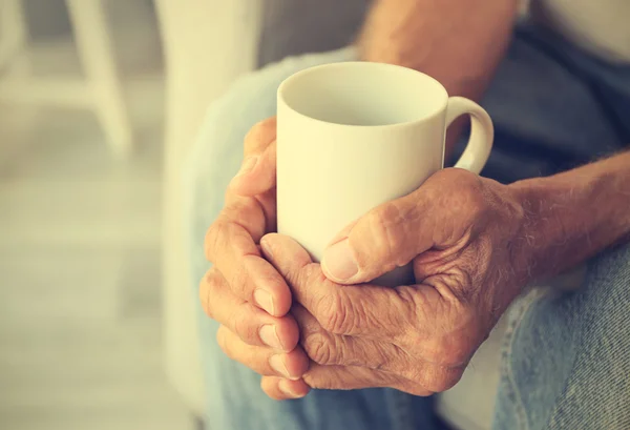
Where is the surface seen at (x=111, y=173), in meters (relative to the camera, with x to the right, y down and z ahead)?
(-0.50, -0.10, 1.57)

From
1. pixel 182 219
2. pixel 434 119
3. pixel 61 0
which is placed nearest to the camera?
pixel 434 119

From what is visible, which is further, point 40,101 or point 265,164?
point 40,101

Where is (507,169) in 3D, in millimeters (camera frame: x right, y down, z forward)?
(179, -42, 594)

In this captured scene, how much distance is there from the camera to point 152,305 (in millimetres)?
1174

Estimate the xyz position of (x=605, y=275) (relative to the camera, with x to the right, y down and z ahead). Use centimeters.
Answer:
(21, 4, 46)

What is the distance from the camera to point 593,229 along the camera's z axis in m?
0.52

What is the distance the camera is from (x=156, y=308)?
117 cm

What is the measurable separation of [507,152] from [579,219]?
0.11m

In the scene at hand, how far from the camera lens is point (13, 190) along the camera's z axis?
1484 millimetres

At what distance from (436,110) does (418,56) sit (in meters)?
0.25

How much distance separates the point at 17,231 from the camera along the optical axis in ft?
4.42

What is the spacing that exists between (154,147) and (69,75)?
516 mm

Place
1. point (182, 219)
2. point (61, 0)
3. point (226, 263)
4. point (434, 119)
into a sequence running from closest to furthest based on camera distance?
point (434, 119) → point (226, 263) → point (182, 219) → point (61, 0)

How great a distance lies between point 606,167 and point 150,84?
1709mm

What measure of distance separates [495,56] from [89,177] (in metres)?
1.16

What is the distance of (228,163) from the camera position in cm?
60

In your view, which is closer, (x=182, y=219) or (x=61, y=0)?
(x=182, y=219)

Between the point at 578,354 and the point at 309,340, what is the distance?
0.63 feet

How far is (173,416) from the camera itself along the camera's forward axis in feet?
3.21

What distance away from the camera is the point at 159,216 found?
1.42m

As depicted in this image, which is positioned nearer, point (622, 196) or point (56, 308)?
point (622, 196)

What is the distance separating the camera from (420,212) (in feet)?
1.32
